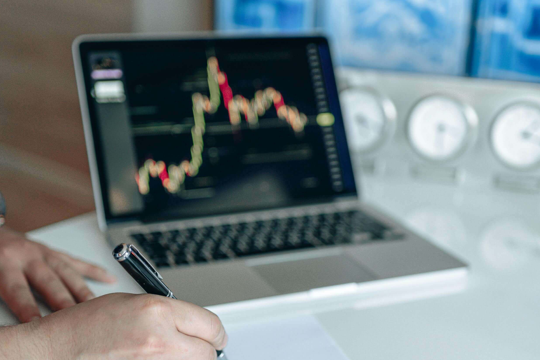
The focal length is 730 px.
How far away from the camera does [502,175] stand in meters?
1.30

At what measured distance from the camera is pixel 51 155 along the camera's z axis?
9.21ft

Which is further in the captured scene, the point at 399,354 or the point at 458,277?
the point at 458,277

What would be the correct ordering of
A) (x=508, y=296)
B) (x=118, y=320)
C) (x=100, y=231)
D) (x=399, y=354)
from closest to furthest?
1. (x=118, y=320)
2. (x=399, y=354)
3. (x=508, y=296)
4. (x=100, y=231)

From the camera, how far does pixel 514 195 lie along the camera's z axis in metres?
1.29

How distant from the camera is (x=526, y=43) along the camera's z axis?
1.62m

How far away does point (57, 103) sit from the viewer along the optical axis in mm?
2719

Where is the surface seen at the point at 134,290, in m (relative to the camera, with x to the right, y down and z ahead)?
(-0.17, 0.14, 0.89)

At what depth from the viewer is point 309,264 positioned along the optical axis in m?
0.96

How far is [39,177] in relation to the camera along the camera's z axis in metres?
2.97

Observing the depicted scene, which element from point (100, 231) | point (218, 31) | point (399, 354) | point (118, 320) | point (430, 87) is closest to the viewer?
point (118, 320)

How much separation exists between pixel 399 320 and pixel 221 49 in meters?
0.54

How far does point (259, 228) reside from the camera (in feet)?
3.42

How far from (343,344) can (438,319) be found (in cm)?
13

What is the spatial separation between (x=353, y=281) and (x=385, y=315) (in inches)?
3.0

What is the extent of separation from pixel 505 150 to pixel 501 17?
49 cm

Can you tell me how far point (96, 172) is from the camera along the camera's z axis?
1.04 meters

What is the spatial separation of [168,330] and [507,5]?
1.29 metres

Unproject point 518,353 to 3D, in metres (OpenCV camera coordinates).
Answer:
(0.26, 0.18, 0.76)

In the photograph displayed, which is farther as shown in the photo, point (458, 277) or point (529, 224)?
point (529, 224)

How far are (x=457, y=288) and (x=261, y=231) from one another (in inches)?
11.2

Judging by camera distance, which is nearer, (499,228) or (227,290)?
(227,290)

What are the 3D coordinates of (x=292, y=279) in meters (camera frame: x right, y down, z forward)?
(0.03, 0.12, 0.90)
